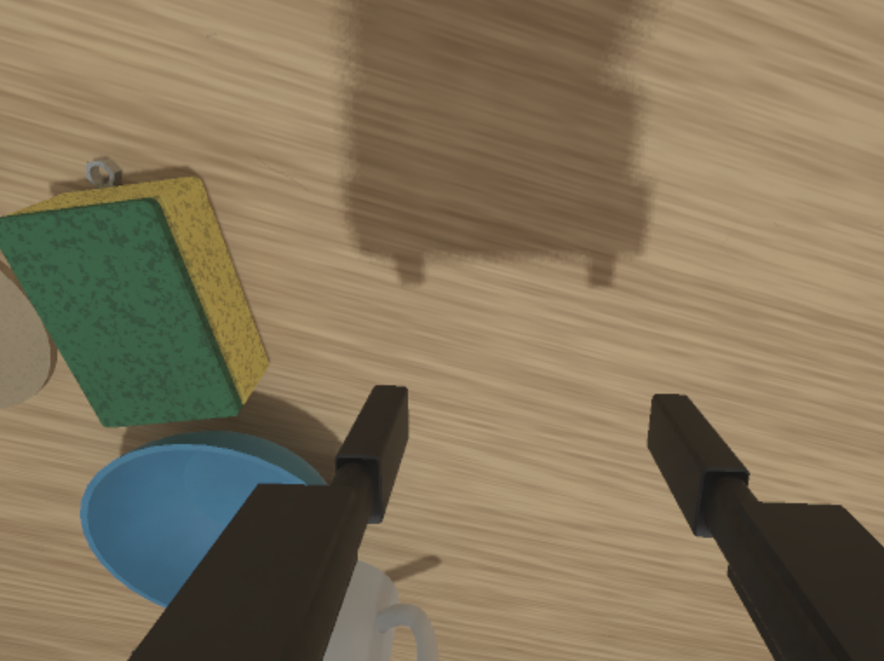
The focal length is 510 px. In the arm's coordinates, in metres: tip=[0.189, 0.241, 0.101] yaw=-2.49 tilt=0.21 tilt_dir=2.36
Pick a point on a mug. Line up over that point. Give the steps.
Mug: at (370, 647)
Where the gripper would land: (512, 284)
Offset right in the picture ≈ -0.065 m
Offset up in the picture ≈ -0.183 m
Picture right, in the arm's axes = (cos(yaw), sin(yaw)) = (cos(-2.49), sin(-2.49)) = (-0.795, -0.606)
Picture up, in the arm's axes = (-sin(yaw), cos(yaw)) = (0.606, -0.795)
Move = offset right × picture right + offset up × picture up = -0.065 × (-0.795, -0.606) + (-0.183) × (0.606, -0.795) = (-0.059, 0.185) m
Goal = tip + move = (0.189, 0.241) + (-0.059, 0.185) = (0.130, 0.426) m
Length of the move = √((-0.059)² + 0.185²) = 0.194 m
Lined up before moving (within 0.02 m)? 0.194 ≥ 0.02, so no
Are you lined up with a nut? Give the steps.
Nut: at (98, 177)
Where the gripper would land: (512, 284)
Offset right in the picture ≈ -0.155 m
Offset up in the picture ≈ 0.041 m
Picture right, in the arm's axes = (cos(yaw), sin(yaw)) = (cos(-2.49), sin(-2.49)) = (-0.795, -0.606)
Picture up, in the arm's axes = (-sin(yaw), cos(yaw)) = (0.606, -0.795)
Move = offset right × picture right + offset up × picture up = -0.155 × (-0.795, -0.606) + 0.041 × (0.606, -0.795) = (0.148, 0.061) m
Goal = tip + move = (0.189, 0.241) + (0.148, 0.061) = (0.337, 0.302) m
Length of the move = √(0.148² + 0.061²) = 0.160 m
Lined up (within 0.02 m)? 0.160 ≥ 0.02, so no
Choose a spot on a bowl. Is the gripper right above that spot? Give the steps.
Bowl: at (178, 503)
Where the gripper would land: (512, 284)
Offset right in the picture ≈ -0.163 m
Offset up in the picture ≈ -0.122 m
Picture right, in the arm's axes = (cos(yaw), sin(yaw)) = (cos(-2.49), sin(-2.49)) = (-0.795, -0.606)
Picture up, in the arm's axes = (-sin(yaw), cos(yaw)) = (0.606, -0.795)
Move = offset right × picture right + offset up × picture up = -0.163 × (-0.795, -0.606) + (-0.122) × (0.606, -0.795) = (0.056, 0.196) m
Goal = tip + move = (0.189, 0.241) + (0.056, 0.196) = (0.245, 0.437) m
Length of the move = √(0.056² + 0.196²) = 0.204 m
Lined up (within 0.02 m)? 0.204 ≥ 0.02, so no
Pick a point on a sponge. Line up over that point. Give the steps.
Sponge: at (138, 299)
Where the gripper would land: (512, 284)
Offset right in the picture ≈ -0.130 m
Offset up in the picture ≈ 0.008 m (as if seen from straight overhead; perspective puts the point's pixel below the landing spot)
Picture right, in the arm's axes = (cos(yaw), sin(yaw)) = (cos(-2.49), sin(-2.49)) = (-0.795, -0.606)
Picture up, in the arm's axes = (-sin(yaw), cos(yaw)) = (0.606, -0.795)
Move = offset right × picture right + offset up × picture up = -0.130 × (-0.795, -0.606) + 0.008 × (0.606, -0.795) = (0.108, 0.072) m
Goal = tip + move = (0.189, 0.241) + (0.108, 0.072) = (0.297, 0.313) m
Length of the move = √(0.108² + 0.072²) = 0.130 m
Lined up before moving (within 0.02 m)? 0.130 ≥ 0.02, so no
